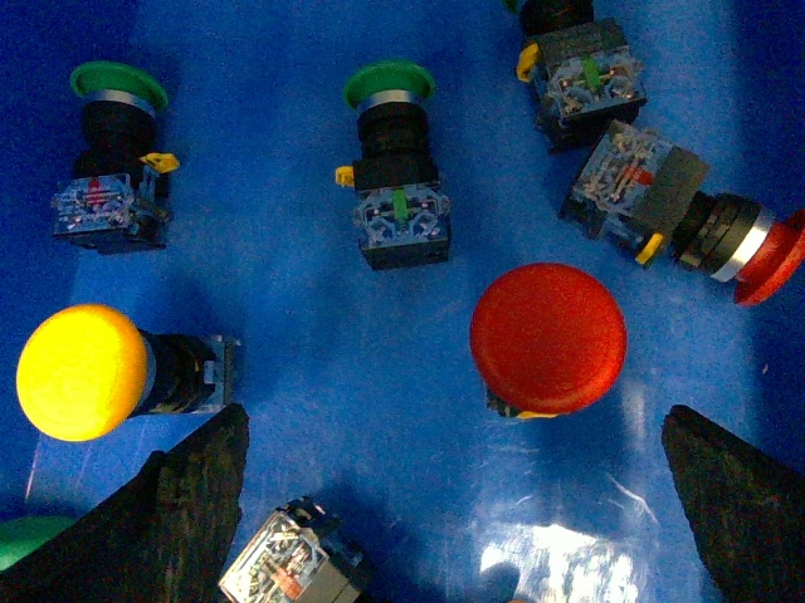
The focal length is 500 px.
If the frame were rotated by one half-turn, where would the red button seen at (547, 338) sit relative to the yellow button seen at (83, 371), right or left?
left
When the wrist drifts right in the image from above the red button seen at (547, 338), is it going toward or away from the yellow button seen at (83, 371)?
away from
